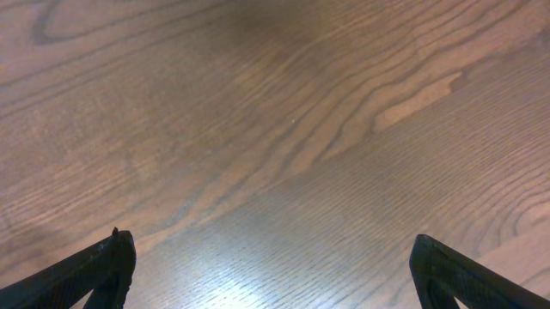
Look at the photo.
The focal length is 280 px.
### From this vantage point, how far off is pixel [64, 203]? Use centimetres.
29.2

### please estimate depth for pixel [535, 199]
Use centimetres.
31.7

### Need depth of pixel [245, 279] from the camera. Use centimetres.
29.9

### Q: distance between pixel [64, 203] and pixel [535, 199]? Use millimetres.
523

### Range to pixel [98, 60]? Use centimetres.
29.8

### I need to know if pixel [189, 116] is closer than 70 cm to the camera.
Yes

